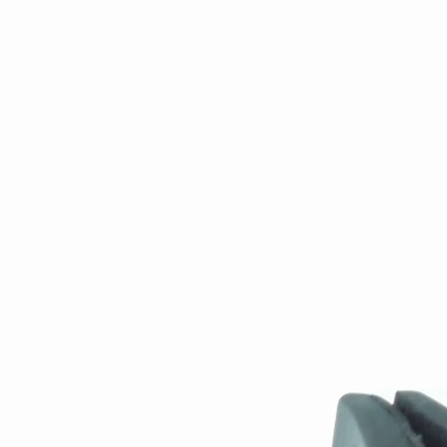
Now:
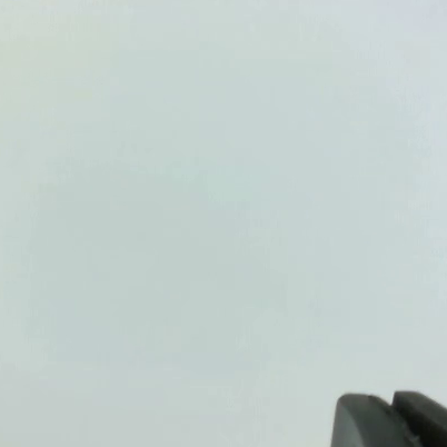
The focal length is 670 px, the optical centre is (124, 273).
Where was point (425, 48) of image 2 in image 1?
out of view
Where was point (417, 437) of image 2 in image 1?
on the gripper
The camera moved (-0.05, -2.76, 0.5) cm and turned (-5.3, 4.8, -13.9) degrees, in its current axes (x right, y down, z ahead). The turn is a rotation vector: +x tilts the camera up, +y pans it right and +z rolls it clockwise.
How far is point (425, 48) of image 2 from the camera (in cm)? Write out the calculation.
In image 1: out of view, so can't triangulate
Depth by eye ≈ 30.5 cm
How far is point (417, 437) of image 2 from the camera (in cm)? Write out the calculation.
In image 1: it moves with the camera, so can't triangulate
Depth by eye ≈ 9.4 cm
